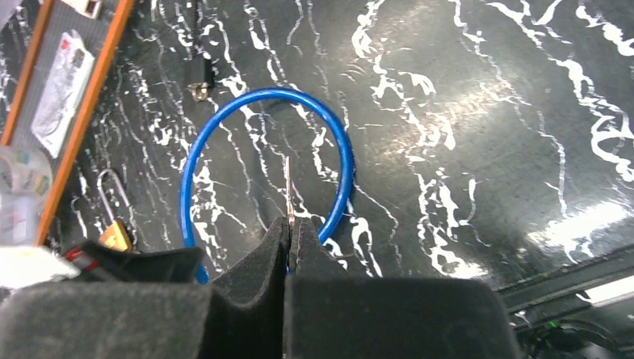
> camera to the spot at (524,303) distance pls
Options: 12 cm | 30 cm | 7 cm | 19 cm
30 cm
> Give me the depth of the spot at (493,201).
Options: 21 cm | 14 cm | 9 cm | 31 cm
31 cm
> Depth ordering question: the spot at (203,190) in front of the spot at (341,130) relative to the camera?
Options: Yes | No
No
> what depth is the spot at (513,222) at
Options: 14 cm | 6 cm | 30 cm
30 cm
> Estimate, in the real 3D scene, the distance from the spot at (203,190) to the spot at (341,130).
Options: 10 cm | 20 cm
20 cm
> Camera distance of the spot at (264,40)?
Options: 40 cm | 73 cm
40 cm
